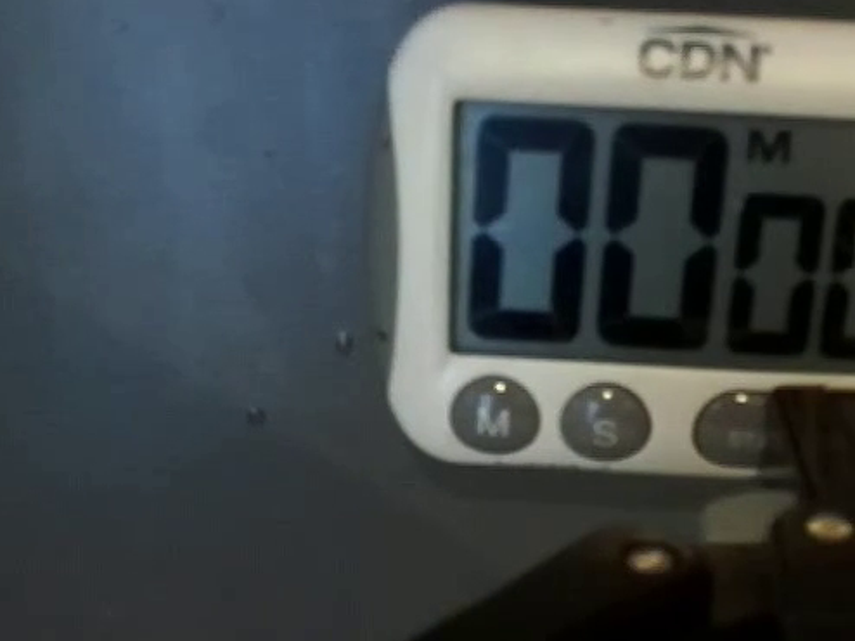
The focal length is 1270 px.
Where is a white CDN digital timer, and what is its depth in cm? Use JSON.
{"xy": [700, 187], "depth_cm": 16.2}
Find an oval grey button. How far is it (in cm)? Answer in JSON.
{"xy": [492, 409], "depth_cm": 17.0}
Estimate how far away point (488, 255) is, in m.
0.165
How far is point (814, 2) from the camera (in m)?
0.180
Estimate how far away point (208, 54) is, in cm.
18.5
